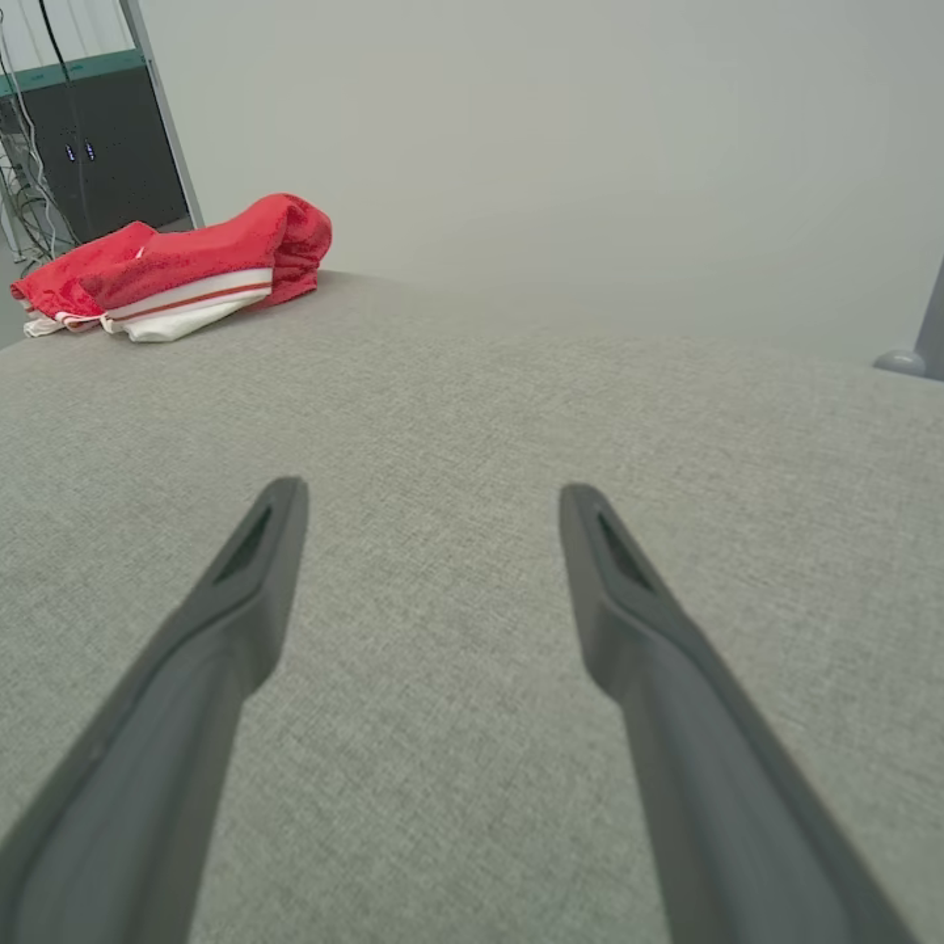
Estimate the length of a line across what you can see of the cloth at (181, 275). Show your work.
Physical span ≈ 22.3 cm
Edges: (26, 308), (329, 244)
Span in pixels = √((329 - 26)² + (308 - 244)²) = 310 px
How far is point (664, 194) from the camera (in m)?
0.589
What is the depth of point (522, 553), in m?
0.211
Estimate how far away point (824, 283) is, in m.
0.545
